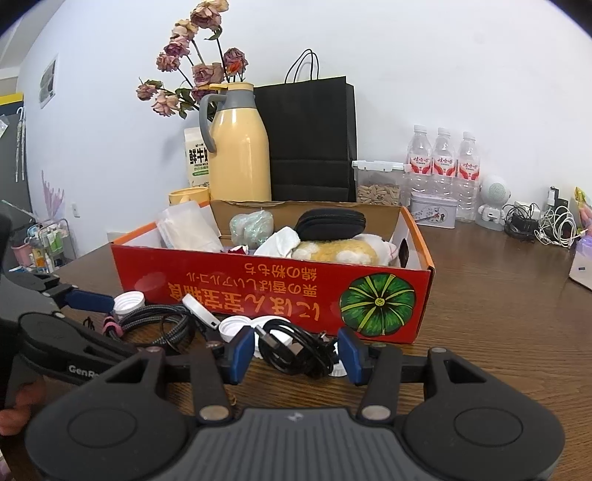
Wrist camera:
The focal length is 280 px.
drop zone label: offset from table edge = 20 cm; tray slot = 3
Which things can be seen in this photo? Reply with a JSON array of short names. ["red cardboard box", "yellow jug", "flowers", "black paper bag", "water bottles", "plush toy", "black cables", "clear plastic container", "black gripper", "table"]
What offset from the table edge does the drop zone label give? The label gives an offset of 20 cm from the table edge.
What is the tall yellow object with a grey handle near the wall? It is a thermos jug.
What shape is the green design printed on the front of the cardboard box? The green design is round.
distance from camera to the point at x=504, y=373? Round it. 17 cm
Figure out the depth difference between the snack container at x=377, y=181 and the closer red cardboard box at x=274, y=289
Round it. 34 cm
